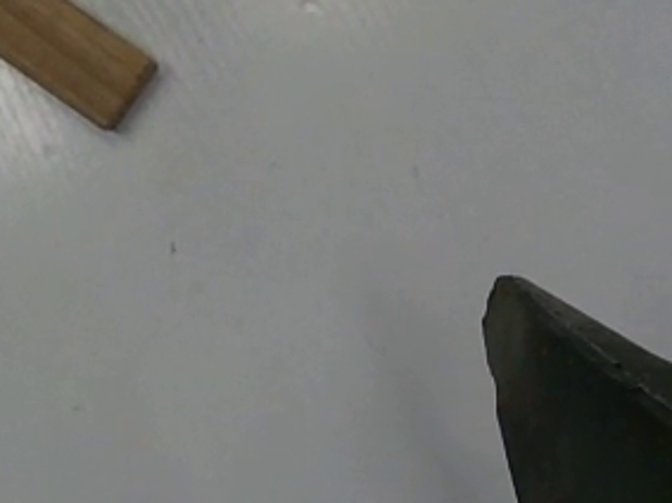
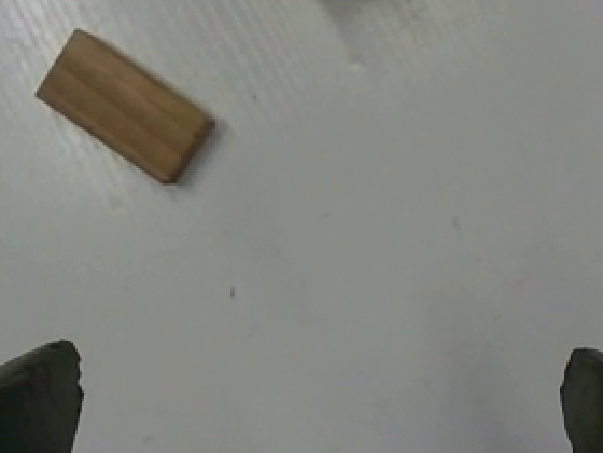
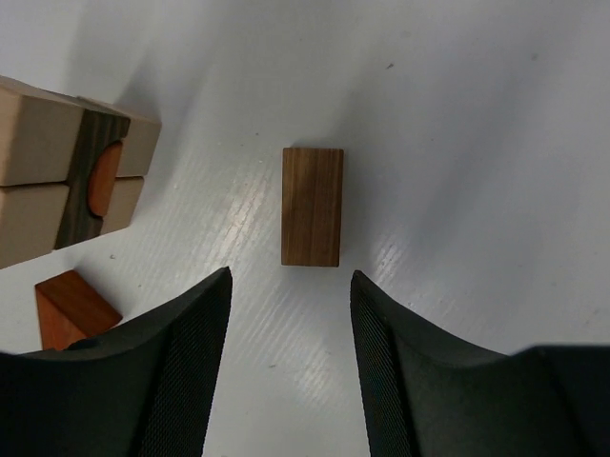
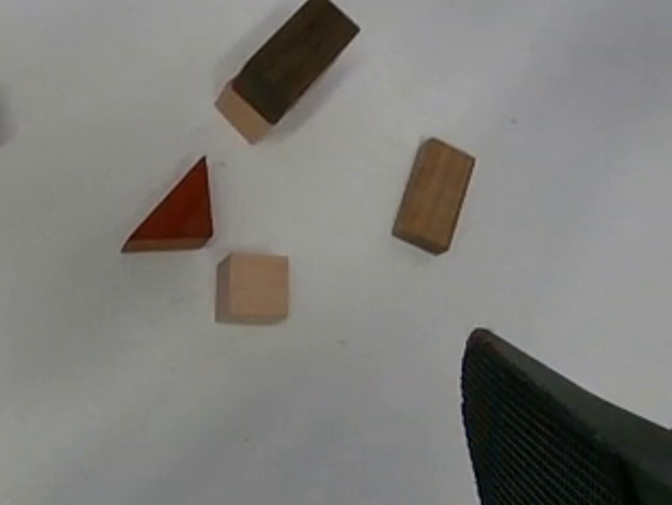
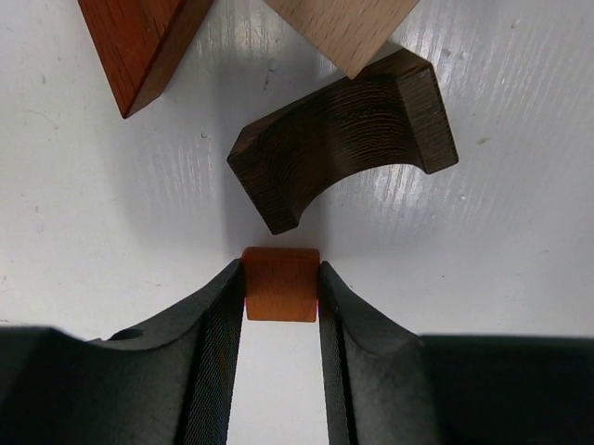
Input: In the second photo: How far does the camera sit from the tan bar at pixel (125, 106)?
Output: 31.6 cm.
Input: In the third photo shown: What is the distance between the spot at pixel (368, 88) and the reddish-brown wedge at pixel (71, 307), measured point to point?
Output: roughly 19.2 cm
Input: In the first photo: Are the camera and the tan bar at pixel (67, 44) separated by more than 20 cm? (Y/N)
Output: Y
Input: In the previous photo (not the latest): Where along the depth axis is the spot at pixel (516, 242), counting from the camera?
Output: Close to 50.4 cm.
